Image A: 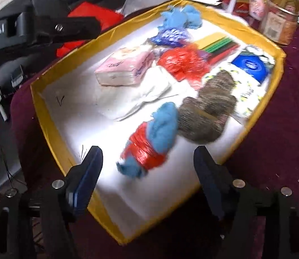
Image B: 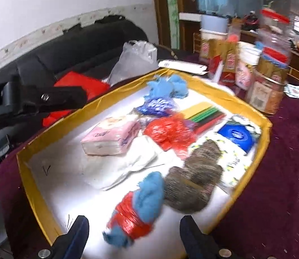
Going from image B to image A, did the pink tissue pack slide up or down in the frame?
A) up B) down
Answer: A)
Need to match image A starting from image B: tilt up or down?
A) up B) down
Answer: B)
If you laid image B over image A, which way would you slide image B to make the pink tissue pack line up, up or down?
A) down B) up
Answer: B)
